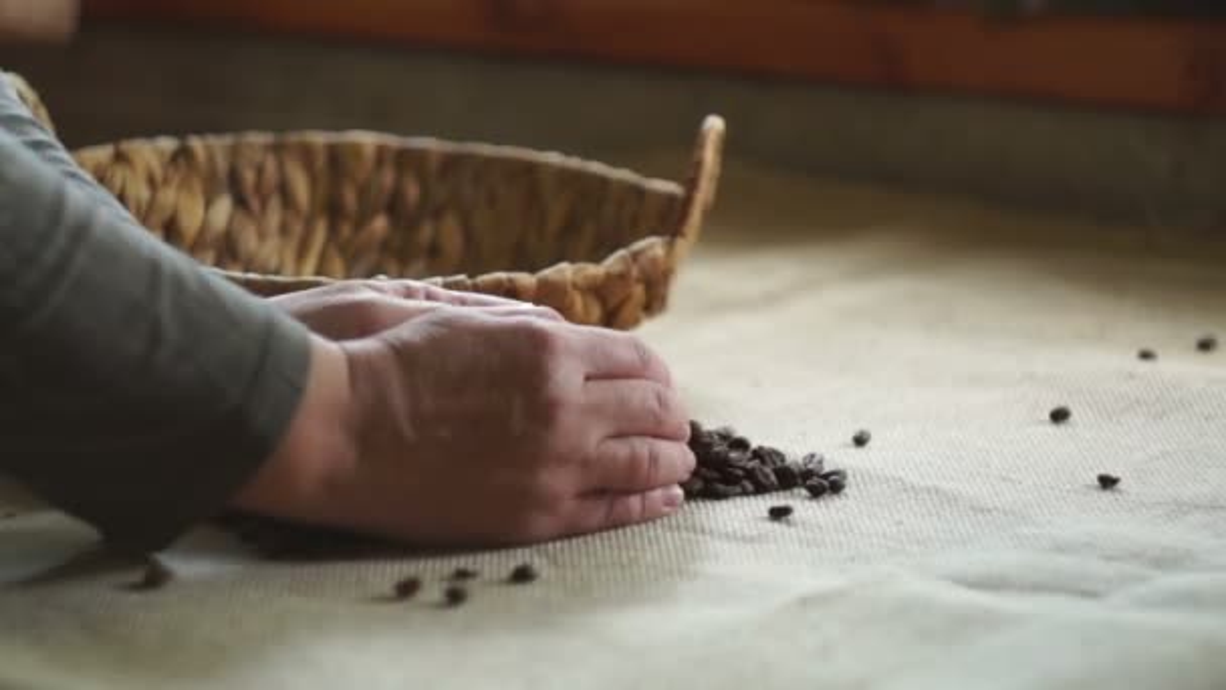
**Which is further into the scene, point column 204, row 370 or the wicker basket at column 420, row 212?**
wicker basket at column 420, row 212

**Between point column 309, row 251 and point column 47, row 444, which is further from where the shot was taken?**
point column 309, row 251

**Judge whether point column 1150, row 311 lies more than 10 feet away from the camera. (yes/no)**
No.

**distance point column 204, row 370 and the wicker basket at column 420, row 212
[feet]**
1.6

